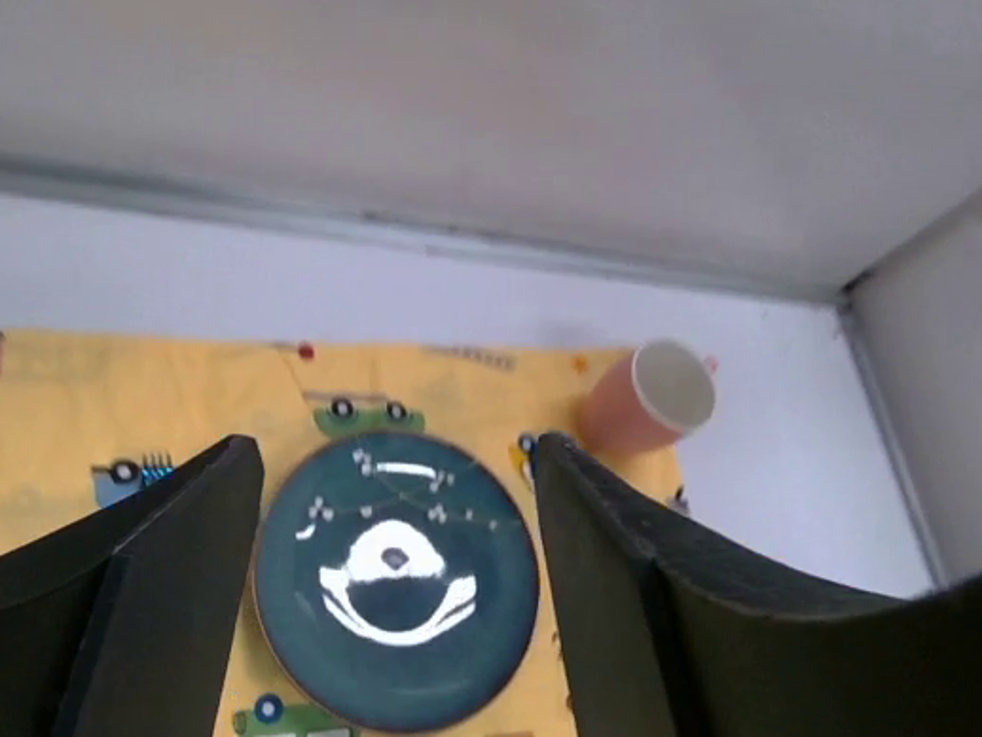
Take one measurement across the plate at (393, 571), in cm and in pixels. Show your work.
Physical size ≈ 20.7 cm
Edge pixels: (372, 729), (420, 437)
Size in the image = √((420 − 372)² + (729 − 437)²) = 296 px
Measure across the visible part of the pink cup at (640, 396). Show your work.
Physical size ≈ 7.8 cm
Edge pixels: (618, 360), (670, 444)
Size in the image = √((670 − 618)² + (444 − 360)²) = 99 px
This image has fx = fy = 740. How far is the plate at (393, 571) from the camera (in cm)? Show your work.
Depth = focal length × physical size ÷ size in the image = 740 × 20.7 ÷ 296 = 51.8 cm
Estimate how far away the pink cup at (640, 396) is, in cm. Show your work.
Depth = focal length × physical size ÷ size in the image = 740 × 7.8 ÷ 99 = 58.3 cm
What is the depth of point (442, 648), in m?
0.527
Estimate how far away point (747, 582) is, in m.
0.073
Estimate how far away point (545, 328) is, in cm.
70.3
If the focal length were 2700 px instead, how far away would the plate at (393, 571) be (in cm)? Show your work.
Depth = focal length × physical size ÷ size in the image = 2700 × 20.7 ÷ 296 = 188.8 cm
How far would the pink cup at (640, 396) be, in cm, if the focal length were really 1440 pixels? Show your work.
Depth = focal length × physical size ÷ size in the image = 1440 × 7.8 ÷ 99 = 113.5 cm
